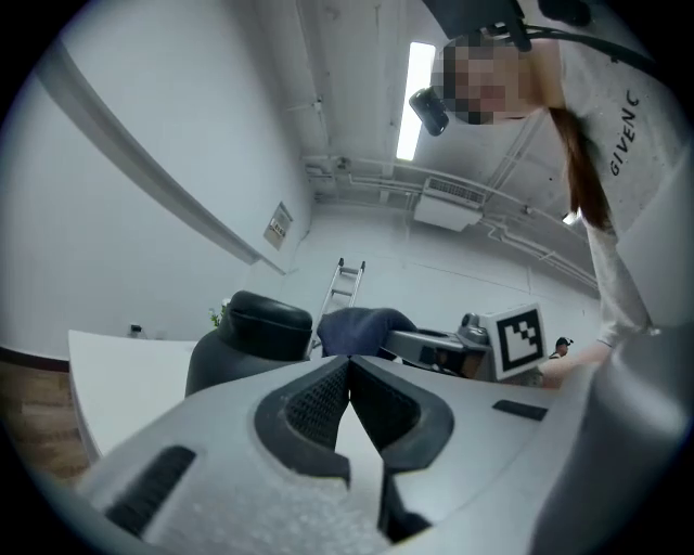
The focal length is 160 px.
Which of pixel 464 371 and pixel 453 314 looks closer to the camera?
pixel 464 371

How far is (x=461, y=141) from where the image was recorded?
5.105 ft

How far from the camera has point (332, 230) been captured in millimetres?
2892

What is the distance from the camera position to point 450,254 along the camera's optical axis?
2.629 meters

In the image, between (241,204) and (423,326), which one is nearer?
(241,204)

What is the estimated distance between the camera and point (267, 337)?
12.6 cm

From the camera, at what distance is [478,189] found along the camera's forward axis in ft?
6.620

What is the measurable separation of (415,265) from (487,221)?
4.798ft

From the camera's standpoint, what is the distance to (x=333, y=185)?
2702 mm

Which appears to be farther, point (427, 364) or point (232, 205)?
point (232, 205)

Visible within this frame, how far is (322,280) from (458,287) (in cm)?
227.1

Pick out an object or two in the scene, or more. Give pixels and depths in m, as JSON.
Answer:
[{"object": "kettle", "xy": [252, 336], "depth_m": 0.121}]

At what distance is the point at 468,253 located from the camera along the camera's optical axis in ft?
8.567

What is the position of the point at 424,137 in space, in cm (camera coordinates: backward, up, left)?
(-170.3, 190.3, -105.9)

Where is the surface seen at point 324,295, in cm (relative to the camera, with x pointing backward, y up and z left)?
(-252.4, -29.1, 33.9)

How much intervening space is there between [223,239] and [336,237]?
5.896 ft

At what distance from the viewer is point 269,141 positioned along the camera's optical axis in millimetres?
1455

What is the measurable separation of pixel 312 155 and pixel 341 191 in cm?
93.3
